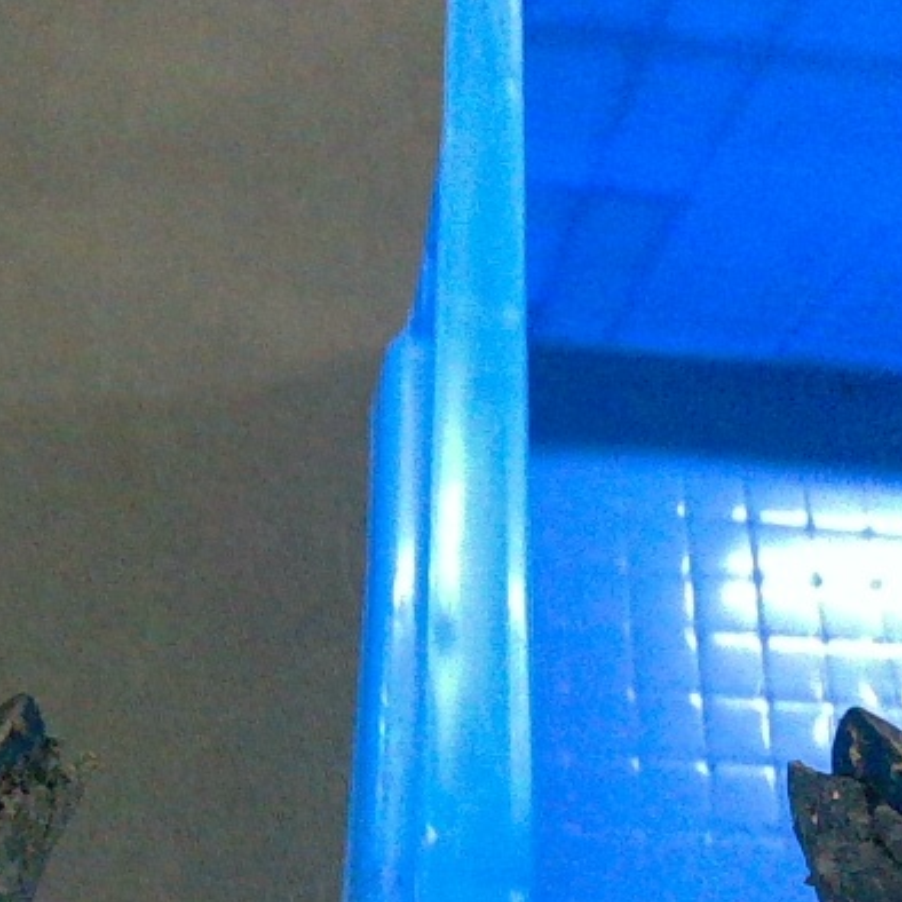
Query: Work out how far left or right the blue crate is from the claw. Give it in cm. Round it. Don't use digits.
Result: Right: twelve centimetres.
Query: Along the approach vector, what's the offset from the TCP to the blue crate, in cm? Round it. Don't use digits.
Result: Twenty-two centimetres.
